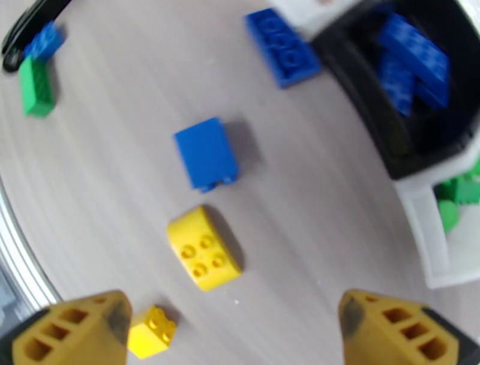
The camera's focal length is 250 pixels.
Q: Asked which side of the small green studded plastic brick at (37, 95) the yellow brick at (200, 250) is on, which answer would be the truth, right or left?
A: right
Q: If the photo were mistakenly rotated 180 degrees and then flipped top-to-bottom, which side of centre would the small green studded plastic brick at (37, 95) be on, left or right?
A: right
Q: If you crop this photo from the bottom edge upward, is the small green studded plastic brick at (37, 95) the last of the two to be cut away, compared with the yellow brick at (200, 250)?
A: yes
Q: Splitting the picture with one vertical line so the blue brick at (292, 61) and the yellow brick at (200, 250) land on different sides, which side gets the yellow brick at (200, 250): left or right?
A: left
